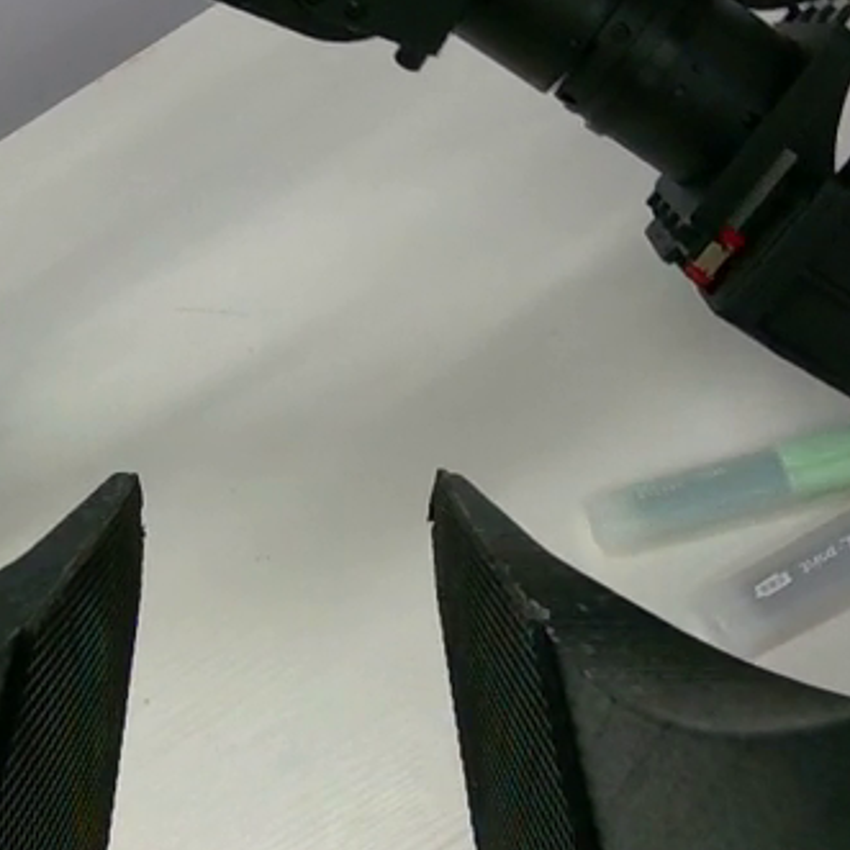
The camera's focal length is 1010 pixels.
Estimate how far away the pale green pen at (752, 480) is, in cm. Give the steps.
Real size ≈ 2.4 cm
Endpoints: (745, 455), (762, 514)
Size in the image = √((762 − 745)² + (514 − 455)²) = 61 px
Depth = focal length × real size ÷ size in the image = 1010 × 2.4 ÷ 61 = 39.7 cm
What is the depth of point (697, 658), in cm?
8.4
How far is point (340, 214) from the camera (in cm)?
54.8
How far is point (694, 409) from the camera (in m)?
0.408
